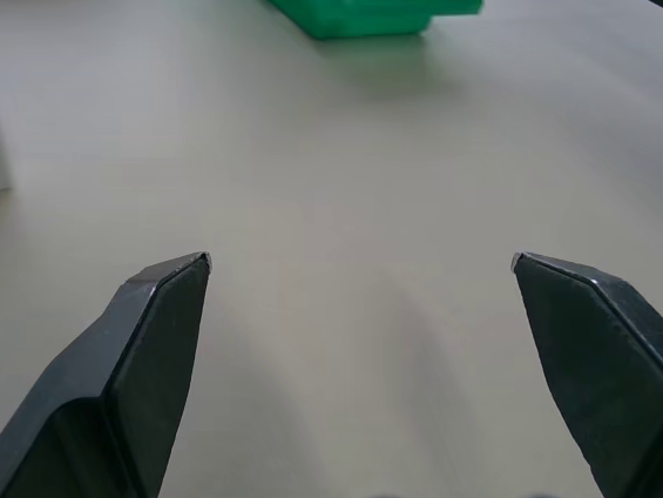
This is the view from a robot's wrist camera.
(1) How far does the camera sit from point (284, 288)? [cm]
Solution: Its depth is about 14 cm.
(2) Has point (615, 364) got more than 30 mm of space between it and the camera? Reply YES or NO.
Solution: YES.
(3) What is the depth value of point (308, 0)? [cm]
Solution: Somewhere near 25 cm.
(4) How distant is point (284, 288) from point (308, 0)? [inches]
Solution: Close to 7 in.
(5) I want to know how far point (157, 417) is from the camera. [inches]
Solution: I'd say 3 in.
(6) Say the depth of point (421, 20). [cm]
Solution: Close to 29 cm.
